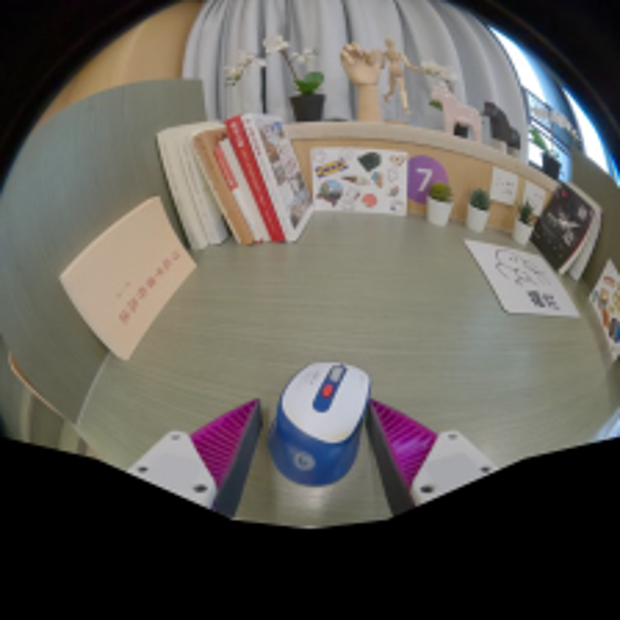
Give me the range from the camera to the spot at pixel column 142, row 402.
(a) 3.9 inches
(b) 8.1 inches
b
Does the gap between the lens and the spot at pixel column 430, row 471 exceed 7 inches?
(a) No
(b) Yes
a
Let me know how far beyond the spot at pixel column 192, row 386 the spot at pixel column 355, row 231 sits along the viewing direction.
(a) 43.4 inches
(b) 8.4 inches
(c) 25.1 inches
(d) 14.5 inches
b
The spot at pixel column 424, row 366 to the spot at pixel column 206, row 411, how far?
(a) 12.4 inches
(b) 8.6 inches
b
